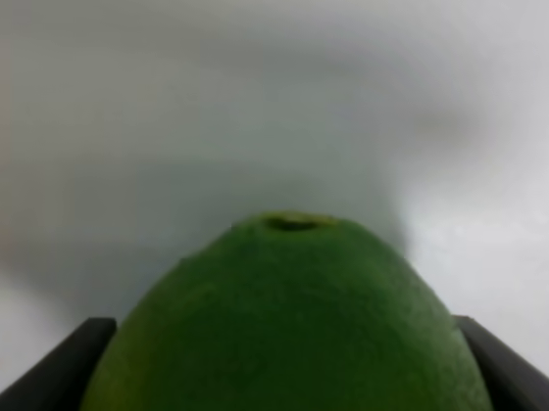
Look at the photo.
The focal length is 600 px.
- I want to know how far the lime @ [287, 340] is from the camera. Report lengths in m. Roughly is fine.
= 0.08
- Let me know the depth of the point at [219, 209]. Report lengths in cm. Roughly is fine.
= 13
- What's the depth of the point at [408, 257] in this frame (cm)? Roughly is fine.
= 14
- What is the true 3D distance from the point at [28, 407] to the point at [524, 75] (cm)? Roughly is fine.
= 11
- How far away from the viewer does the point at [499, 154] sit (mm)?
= 129
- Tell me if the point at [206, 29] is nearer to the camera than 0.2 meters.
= yes
